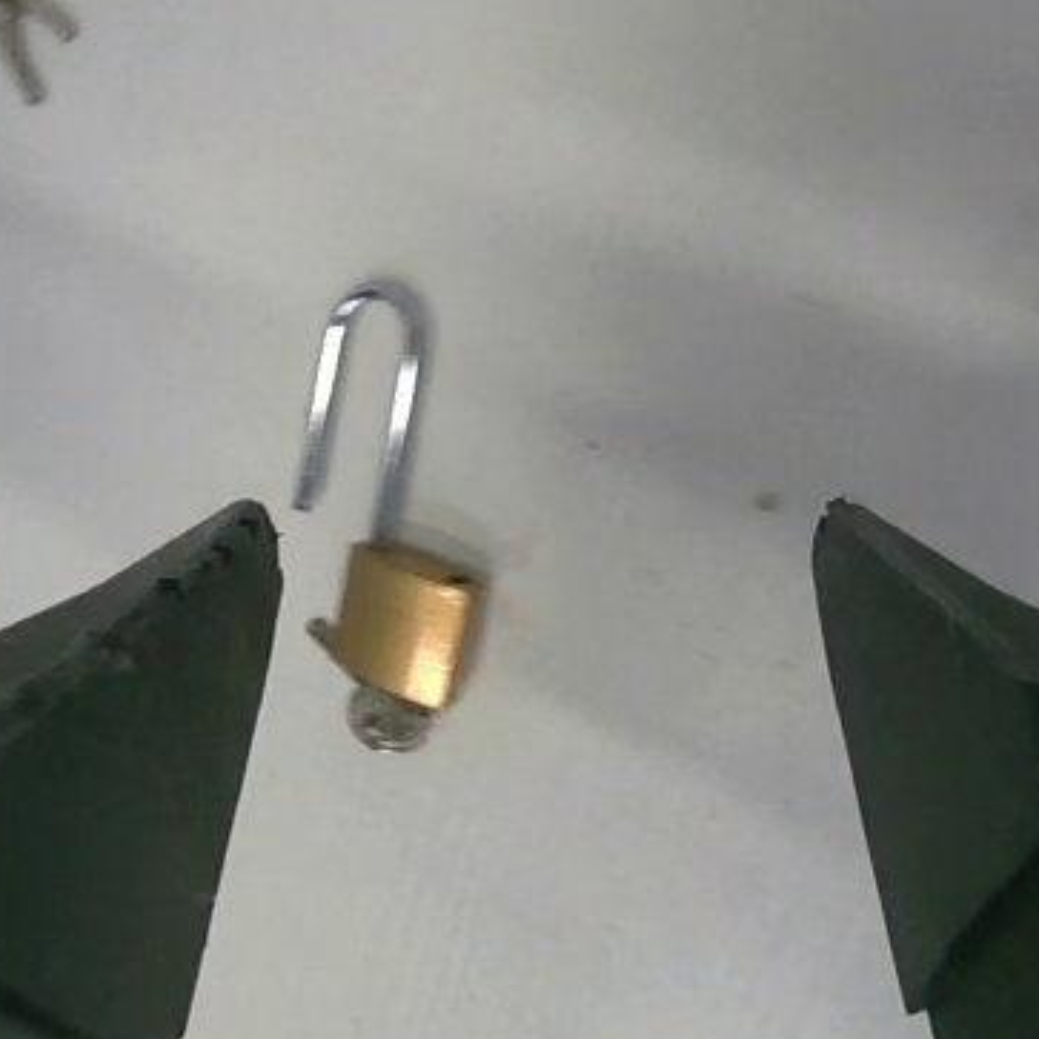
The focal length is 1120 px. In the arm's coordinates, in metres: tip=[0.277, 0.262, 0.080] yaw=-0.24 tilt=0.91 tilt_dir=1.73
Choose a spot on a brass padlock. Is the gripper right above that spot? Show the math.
Brass padlock: at (399, 639)
Spot straight below the gripper: (701, 473)
Offset right in the image ≈ -0.059 m
Offset up in the image ≈ -0.036 m
Image right, in the arm's axes = (cos(yaw), sin(yaw)) = (cos(-0.24), sin(-0.24)) = (0.971, -0.238)
Image up, in the arm's axes = (-sin(yaw), cos(yaw)) = (0.238, 0.971)
Move = offset right × image right + offset up × image up = -0.059 × (0.971, -0.238) + (-0.036) × (0.238, 0.971) = (-0.066, -0.021) m
New position = tip + move = (0.277, 0.262) + (-0.066, -0.021) = (0.211, 0.241) m
Length of the move = √((-0.066)² + (-0.021)²) = 0.069 m
Lined up (within 0.02 m)? 0.069 ≥ 0.02, so no
